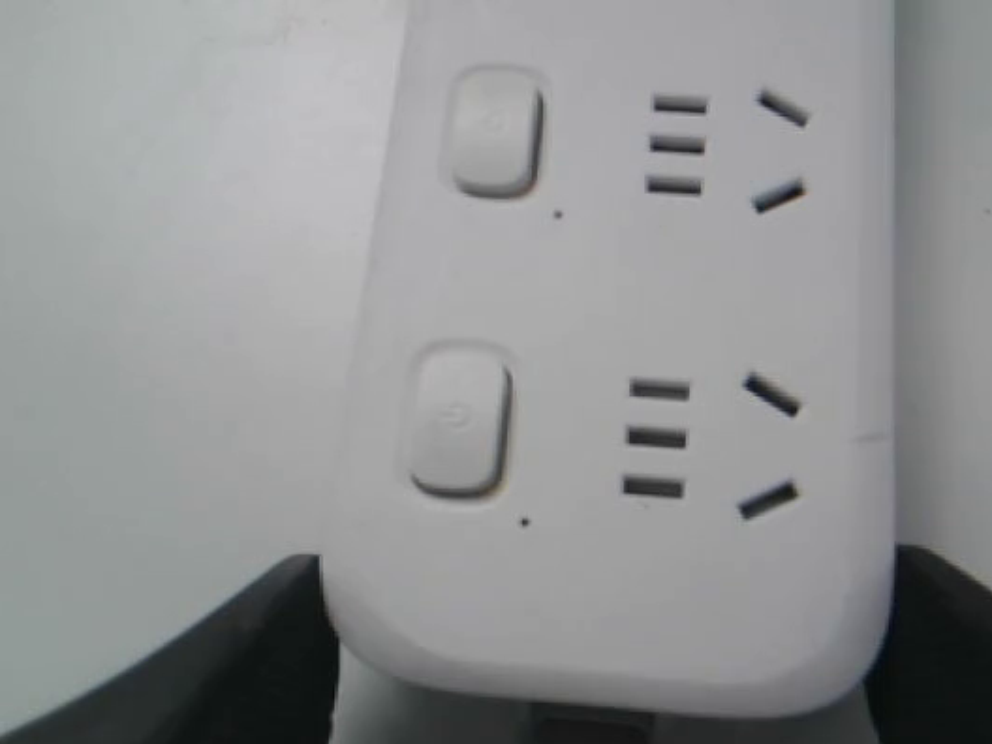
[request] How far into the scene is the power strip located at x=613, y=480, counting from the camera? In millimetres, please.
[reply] 106 millimeters
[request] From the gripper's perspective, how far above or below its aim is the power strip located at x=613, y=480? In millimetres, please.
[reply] 27 millimeters up
